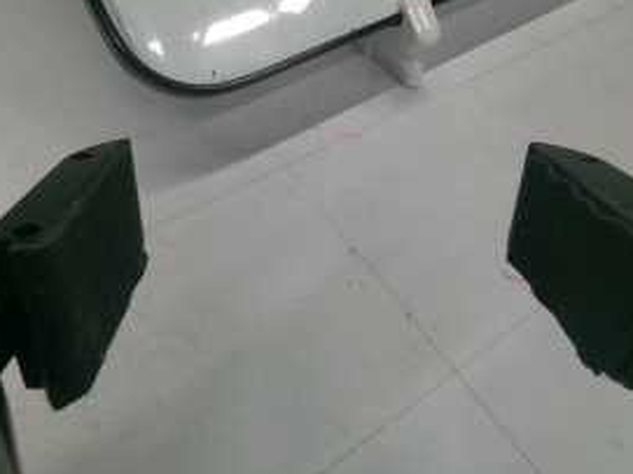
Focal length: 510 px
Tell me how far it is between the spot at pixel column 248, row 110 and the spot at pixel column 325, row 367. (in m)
0.109 meters.
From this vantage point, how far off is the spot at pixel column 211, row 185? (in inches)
7.2 inches.
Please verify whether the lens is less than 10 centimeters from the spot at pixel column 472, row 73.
No.
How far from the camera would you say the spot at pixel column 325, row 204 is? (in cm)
18.4 centimeters.
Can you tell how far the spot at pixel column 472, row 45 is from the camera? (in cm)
24.2 centimeters.
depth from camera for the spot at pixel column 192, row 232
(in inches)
6.8 inches.
